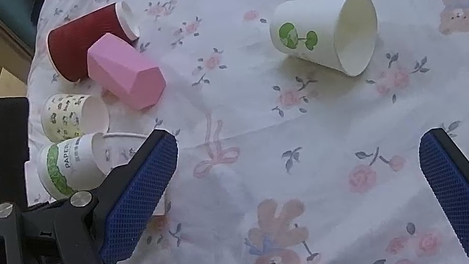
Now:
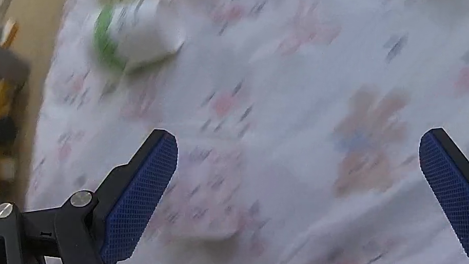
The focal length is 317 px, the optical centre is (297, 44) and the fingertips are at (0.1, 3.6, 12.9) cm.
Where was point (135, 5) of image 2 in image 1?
[74, 142]
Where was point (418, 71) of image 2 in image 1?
[315, 175]
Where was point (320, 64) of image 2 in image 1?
[229, 181]
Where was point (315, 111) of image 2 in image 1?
[230, 222]
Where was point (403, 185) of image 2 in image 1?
out of view
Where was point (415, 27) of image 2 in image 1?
[310, 134]
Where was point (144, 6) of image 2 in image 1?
[82, 144]
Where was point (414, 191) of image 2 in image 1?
out of view
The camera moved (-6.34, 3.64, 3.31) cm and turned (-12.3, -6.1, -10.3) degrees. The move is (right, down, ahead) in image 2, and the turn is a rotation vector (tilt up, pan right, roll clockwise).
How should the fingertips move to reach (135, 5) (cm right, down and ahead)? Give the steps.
Match in image 1: (74, 142)
Lens distortion: too large to triangulate
Depth: about 25.4 cm
Right of the camera: about -14.4 cm
Down from the camera: about -3.5 cm
Offset = (right, down, depth) - fingertips = (-14.4, -3.5, 25.4) - (0.1, 3.6, 12.9) = (-14.5, -7.1, 12.5) cm
Between the fingers? no
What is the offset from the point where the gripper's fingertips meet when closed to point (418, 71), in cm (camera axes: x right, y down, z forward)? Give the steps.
Match in image 1: (315, 175)
Lens distortion: too large to triangulate
Depth: about 21.7 cm
Right of the camera: about 8.8 cm
Down from the camera: about 1.9 cm
Offset = (right, down, depth) - fingertips = (8.8, 1.9, 21.7) - (0.1, 3.6, 12.9) = (8.7, -1.7, 8.8) cm
Between the fingers? no
